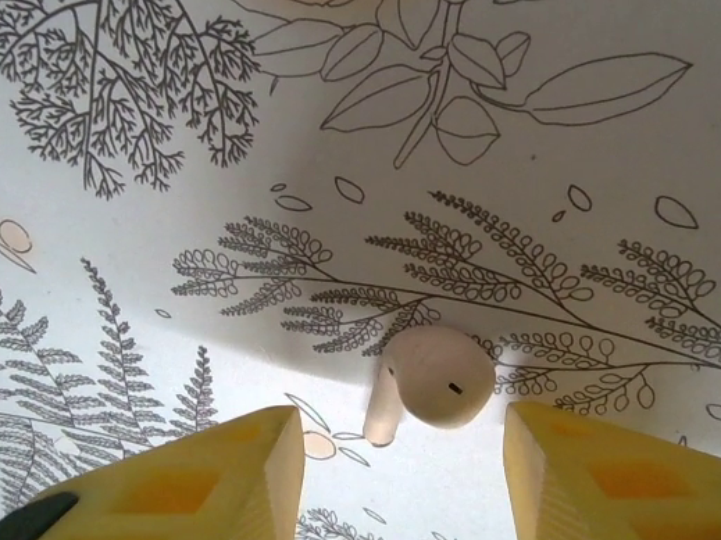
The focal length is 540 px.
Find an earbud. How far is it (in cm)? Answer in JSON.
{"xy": [435, 375], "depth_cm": 8.8}
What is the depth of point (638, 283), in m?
0.081
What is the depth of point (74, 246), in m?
0.104
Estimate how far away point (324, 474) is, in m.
0.115
